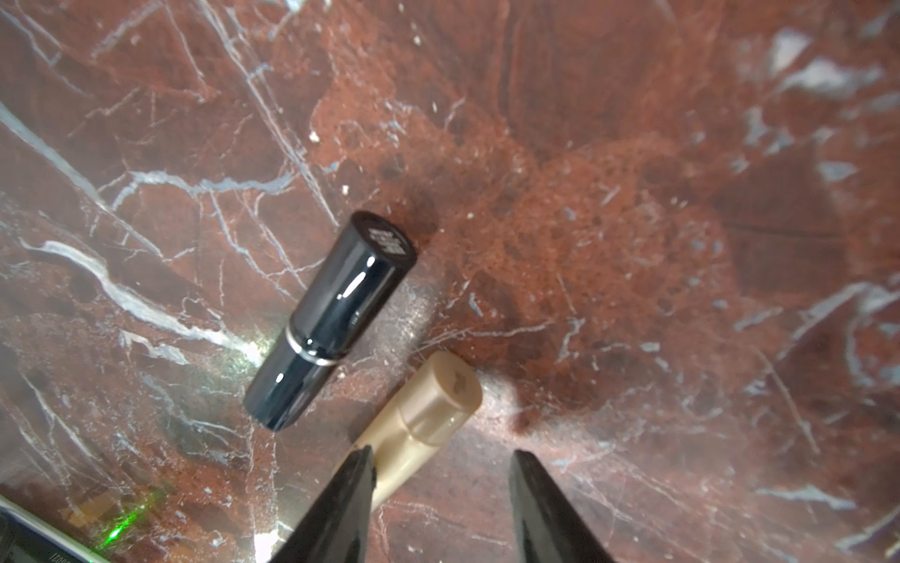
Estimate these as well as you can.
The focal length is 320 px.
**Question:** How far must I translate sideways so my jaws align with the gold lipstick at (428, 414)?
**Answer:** From here, 0.4 cm left.

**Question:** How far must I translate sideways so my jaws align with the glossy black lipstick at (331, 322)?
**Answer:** From here, 2.9 cm left.

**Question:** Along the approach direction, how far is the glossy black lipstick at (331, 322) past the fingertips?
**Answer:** Something like 0.7 cm.

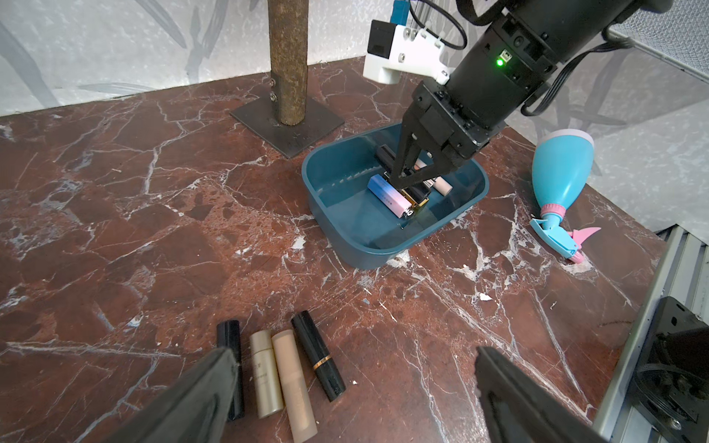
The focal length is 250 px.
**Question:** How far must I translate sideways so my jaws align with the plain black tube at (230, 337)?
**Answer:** From here, 11.4 cm left.

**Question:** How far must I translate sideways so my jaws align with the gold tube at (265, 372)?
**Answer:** From here, 7.8 cm left.

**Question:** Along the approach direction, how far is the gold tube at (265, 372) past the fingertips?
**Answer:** Something like 7.7 cm.

